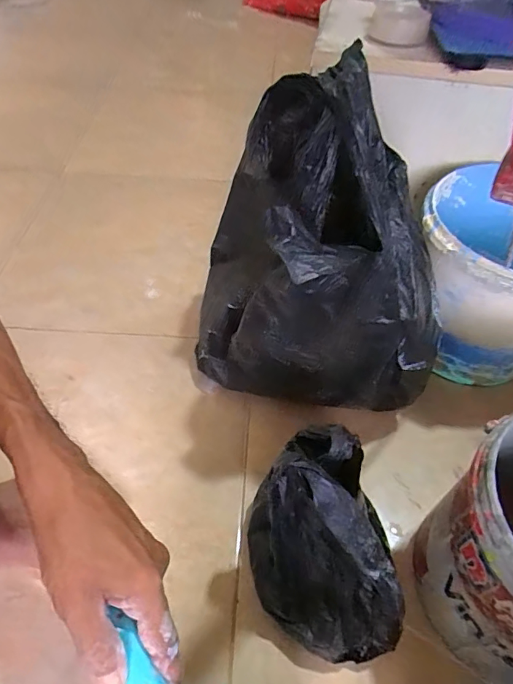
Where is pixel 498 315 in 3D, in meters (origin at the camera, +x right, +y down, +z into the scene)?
(0.254, -0.027, 0.474)

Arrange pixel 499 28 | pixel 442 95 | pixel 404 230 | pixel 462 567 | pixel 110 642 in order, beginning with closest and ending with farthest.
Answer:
1. pixel 110 642
2. pixel 462 567
3. pixel 404 230
4. pixel 499 28
5. pixel 442 95

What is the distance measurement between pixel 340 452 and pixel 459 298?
9.45 inches

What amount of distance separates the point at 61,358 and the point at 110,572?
39.5cm

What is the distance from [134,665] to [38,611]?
7.92 inches

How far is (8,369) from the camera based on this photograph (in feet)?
1.000

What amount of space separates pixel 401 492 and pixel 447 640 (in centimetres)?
13.9

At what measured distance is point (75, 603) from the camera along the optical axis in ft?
0.846

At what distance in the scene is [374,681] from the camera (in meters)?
0.385

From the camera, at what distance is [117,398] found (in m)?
0.562

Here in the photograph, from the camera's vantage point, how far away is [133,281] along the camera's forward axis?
710 millimetres

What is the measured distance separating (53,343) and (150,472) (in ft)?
0.790

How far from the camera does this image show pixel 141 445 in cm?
52.5

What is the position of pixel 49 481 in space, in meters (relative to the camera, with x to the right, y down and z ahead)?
(-0.126, 0.085, 0.274)

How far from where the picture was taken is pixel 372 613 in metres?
0.364

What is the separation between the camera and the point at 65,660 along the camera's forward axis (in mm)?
388

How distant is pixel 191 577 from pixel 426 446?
0.291 m

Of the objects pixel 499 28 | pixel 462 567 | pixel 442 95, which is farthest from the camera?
pixel 442 95

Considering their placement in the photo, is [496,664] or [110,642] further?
[496,664]

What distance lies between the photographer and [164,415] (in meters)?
0.551

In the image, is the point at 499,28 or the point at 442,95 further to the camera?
the point at 442,95

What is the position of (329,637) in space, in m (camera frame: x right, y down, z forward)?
(0.061, 0.249, 0.381)
